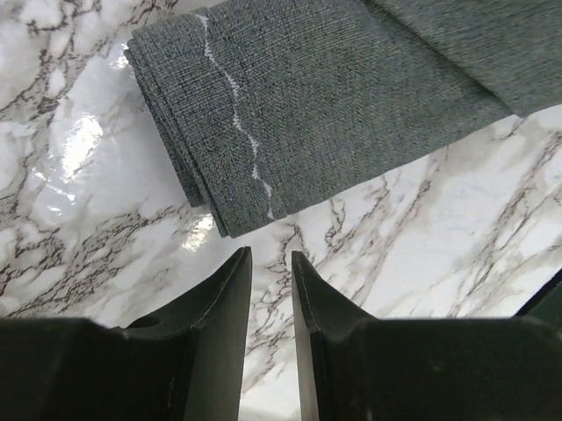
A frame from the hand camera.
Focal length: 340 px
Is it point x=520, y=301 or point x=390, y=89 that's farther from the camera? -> point x=520, y=301
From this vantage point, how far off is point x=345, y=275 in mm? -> ~213 mm
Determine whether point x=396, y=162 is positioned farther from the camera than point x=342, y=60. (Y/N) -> Y
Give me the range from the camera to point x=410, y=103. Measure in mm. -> ~145 mm
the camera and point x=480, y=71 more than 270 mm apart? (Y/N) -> N
